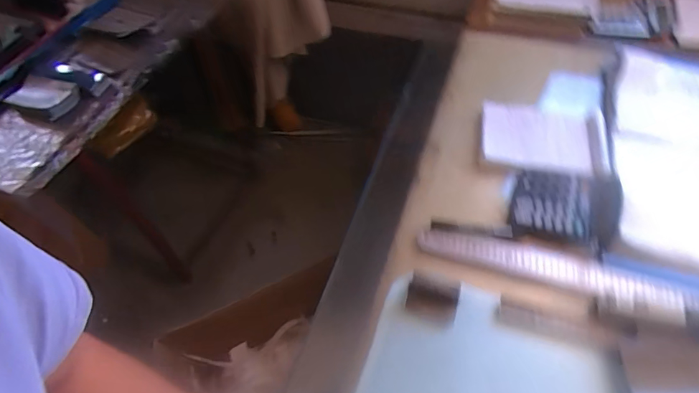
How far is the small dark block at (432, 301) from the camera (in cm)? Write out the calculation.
Edge pixels: (406, 291), (457, 305)
Physical size ~ 7.3 cm
Apparent size = sqrt((457 - 406)**2 + (305 - 291)**2) = 53 px
Focal length ~ 420 px
Distance = focal length * physical size / apparent size = 420 * 7.3 / 53 = 57.8 cm
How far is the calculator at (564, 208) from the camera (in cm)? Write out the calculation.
Edge pixels: (509, 203), (621, 212)
Physical size ~ 17.3 cm
Apparent size = sqrt((621 - 509)**2 + (212 - 203)**2) = 112 px
Distance = focal length * physical size / apparent size = 420 * 17.3 / 112 = 64.9 cm
